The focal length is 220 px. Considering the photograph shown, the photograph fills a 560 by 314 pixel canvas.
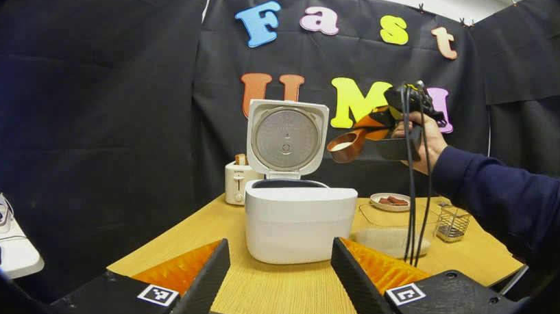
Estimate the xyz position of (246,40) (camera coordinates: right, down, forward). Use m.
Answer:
(-0.186, -0.707, 1.005)

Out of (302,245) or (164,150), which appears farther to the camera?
(164,150)

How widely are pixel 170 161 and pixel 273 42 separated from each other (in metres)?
0.850

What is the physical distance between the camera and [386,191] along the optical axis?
997 millimetres

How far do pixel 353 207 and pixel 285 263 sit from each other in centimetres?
18.5

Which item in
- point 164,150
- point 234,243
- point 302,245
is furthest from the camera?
point 164,150

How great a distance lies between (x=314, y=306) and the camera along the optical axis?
0.260 metres

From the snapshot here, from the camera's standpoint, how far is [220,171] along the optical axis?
1071 millimetres

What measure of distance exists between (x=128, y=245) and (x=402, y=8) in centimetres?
204.3

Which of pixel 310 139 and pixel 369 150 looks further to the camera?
pixel 369 150

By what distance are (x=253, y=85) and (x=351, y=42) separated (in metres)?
0.585

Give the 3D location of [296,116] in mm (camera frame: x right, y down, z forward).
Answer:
(45, -127, 596)

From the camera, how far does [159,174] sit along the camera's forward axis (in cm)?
87.0

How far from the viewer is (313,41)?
3.230ft

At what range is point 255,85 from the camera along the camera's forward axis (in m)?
1.015

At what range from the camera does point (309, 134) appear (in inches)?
24.52

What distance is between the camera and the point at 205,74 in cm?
99.3
